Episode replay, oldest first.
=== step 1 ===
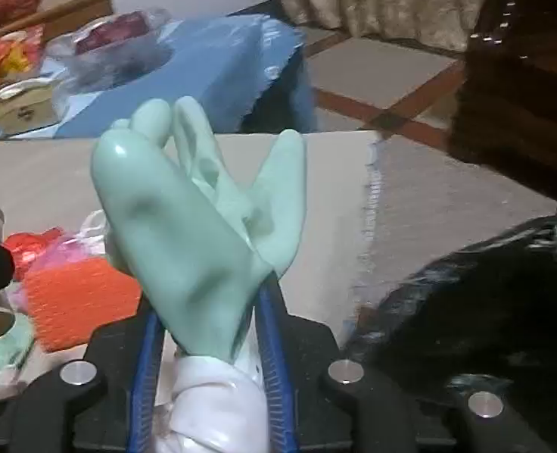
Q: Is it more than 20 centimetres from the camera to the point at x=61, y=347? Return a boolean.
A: True
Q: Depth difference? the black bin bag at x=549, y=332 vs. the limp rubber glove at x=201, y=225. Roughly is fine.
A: 23 centimetres
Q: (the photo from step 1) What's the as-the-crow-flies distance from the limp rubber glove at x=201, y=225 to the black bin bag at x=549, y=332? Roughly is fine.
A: 35 centimetres
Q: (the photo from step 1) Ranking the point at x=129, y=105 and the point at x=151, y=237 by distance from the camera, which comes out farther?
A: The point at x=129, y=105
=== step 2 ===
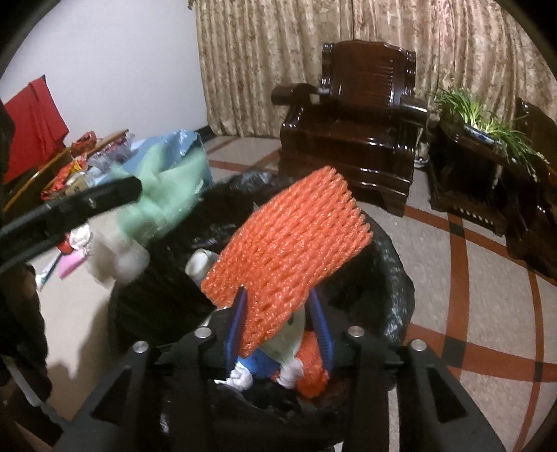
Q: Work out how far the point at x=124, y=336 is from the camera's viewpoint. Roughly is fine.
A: 18 centimetres
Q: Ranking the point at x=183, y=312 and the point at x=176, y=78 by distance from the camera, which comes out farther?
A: The point at x=176, y=78
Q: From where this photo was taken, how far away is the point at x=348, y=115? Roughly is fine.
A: 133 centimetres
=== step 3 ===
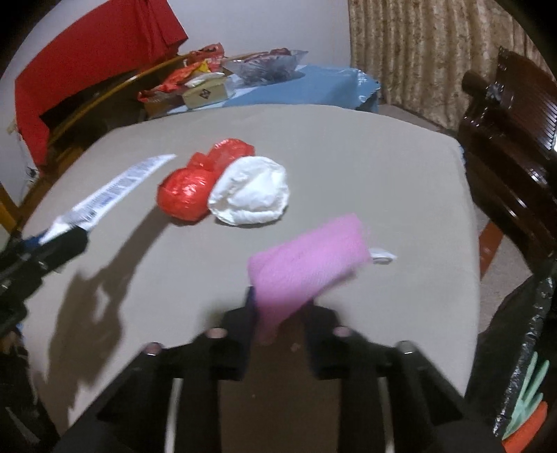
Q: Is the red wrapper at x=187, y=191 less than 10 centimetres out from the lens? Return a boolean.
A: False
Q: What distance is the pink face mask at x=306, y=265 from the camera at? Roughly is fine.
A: 10 centimetres
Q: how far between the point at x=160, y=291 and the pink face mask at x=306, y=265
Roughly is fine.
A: 12 centimetres
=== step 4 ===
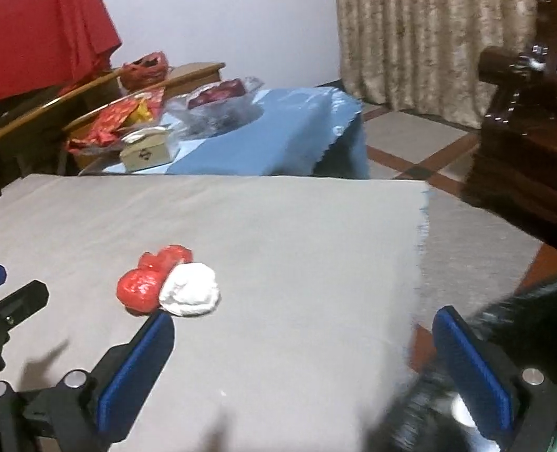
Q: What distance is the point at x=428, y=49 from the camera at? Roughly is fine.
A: 172 centimetres
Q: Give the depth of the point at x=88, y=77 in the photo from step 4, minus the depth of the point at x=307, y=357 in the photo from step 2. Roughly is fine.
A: 87 centimetres
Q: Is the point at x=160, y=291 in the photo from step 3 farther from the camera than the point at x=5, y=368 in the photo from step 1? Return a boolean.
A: False
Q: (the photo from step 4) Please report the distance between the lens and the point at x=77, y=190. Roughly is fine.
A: 68 centimetres
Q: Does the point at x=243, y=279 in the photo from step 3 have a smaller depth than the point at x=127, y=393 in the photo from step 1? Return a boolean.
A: False
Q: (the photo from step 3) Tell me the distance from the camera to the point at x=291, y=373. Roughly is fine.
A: 10 centimetres
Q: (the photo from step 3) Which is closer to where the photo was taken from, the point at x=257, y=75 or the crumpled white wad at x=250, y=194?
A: The crumpled white wad at x=250, y=194
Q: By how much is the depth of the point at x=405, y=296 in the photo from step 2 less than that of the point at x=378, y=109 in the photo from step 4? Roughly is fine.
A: 205 centimetres
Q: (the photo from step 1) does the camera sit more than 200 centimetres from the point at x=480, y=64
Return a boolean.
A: False
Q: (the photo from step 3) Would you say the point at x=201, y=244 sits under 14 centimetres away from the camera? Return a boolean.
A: False
